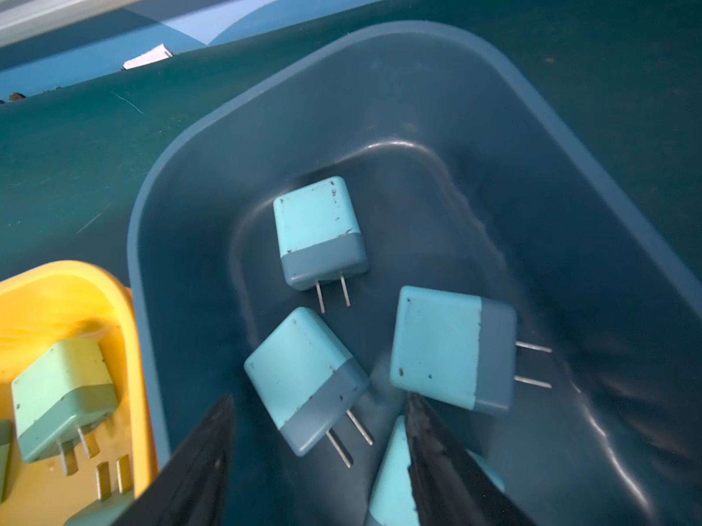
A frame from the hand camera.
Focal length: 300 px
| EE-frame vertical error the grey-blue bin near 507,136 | 7.3 cm up |
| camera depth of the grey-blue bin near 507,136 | 11.5 cm |
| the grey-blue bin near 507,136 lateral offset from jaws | 7.1 cm right |
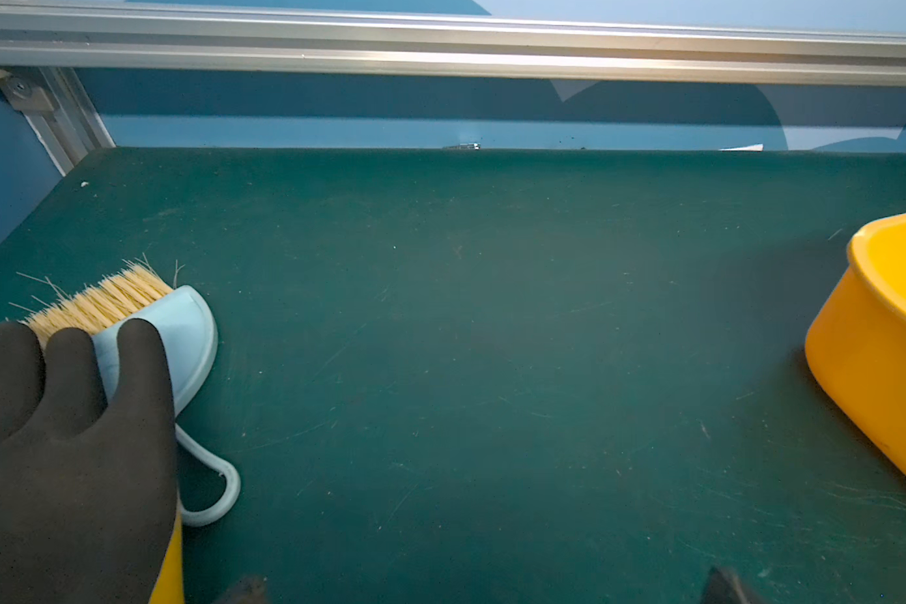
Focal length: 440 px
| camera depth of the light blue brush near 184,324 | 20.7 cm |
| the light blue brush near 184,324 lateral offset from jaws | 14.3 cm left |
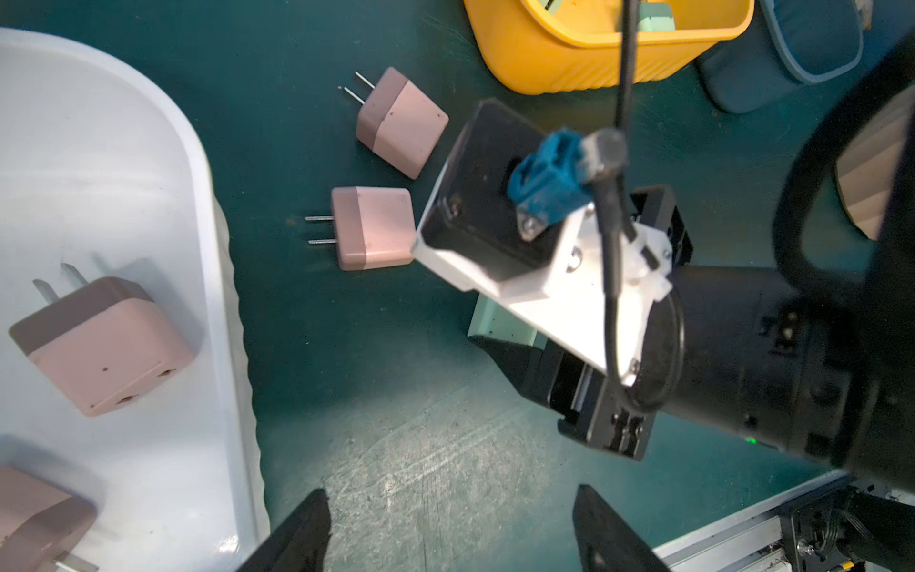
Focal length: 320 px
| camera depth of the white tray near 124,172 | 15.9 cm |
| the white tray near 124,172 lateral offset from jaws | 16.3 cm left |
